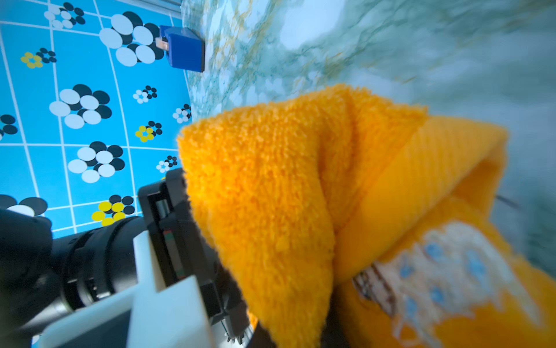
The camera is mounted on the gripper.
Prompt: What distance separates the spot at pixel <513, 176> from the camera? Answer in a sentence.
Response: The camera sees the spot at pixel <513, 176> at a depth of 8.8 cm.

Prompt: What's the camera depth reading for the spot at pixel <63, 131>? Tell me briefly.
Response: The depth of the spot at pixel <63, 131> is 51.4 cm.

Prompt: Which is further off, the spot at pixel <122, 97> or the spot at pixel <507, 81>? Answer in a sentence.
Response: Measured from the camera, the farther of the spot at pixel <122, 97> and the spot at pixel <507, 81> is the spot at pixel <122, 97>.

Prompt: Length of the straight line joining the spot at pixel <63, 131> and the spot at pixel <112, 79>? Answer in a sentence.
Response: The vector from the spot at pixel <63, 131> to the spot at pixel <112, 79> has a length of 17.8 cm.

Prompt: What distance is the spot at pixel <96, 168> from the camera at? Answer in a sentence.
Response: Looking through the camera, the spot at pixel <96, 168> is about 56.1 cm away.

Prompt: Is the gap between the camera and the spot at pixel <100, 110> smaller than 30 cm? Reply YES or NO.
Response: NO

Prompt: Please estimate how far the spot at pixel <122, 97> lies from the spot at pixel <513, 176>. Answer in a sentence.
Response: The actual distance between the spot at pixel <122, 97> and the spot at pixel <513, 176> is close to 79.5 cm.

Prompt: Work out how far the spot at pixel <112, 79> is from the camera's viewpoint. Answer in a sentence.
Response: The distance between the lens and the spot at pixel <112, 79> is 55.4 cm.

